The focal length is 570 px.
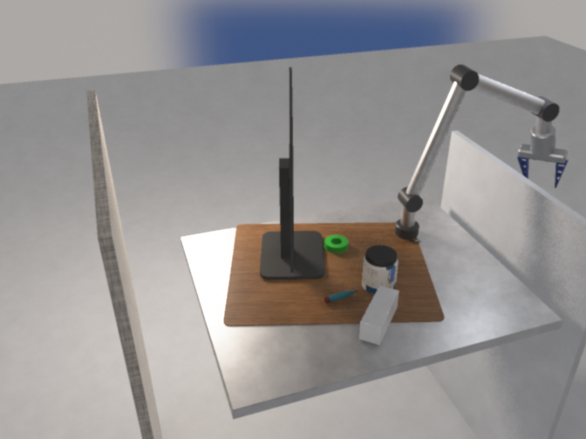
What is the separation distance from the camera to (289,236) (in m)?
1.509

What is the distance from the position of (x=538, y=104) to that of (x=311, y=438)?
129.7 cm

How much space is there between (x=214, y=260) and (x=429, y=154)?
0.643 metres

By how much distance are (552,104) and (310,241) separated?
742 millimetres

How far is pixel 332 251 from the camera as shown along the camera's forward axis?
1578 millimetres

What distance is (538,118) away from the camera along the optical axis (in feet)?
5.030

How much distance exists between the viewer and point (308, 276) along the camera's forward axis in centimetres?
147.7

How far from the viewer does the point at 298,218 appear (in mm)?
1745

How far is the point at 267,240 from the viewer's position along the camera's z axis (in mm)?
1618

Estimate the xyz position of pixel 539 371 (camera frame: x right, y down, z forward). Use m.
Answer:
(0.684, 0.423, 1.568)

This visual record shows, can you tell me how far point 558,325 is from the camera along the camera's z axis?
1.343 metres

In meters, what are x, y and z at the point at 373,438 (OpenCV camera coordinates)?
(0.277, 0.754, 1.965)

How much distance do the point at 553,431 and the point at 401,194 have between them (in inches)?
30.91

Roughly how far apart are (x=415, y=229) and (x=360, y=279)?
257mm

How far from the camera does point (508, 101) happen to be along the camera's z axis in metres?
1.482

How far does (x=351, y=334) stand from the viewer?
1309mm

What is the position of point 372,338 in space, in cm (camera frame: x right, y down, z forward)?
(17.7, 26.5, 127.1)

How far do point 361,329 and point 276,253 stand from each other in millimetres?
386
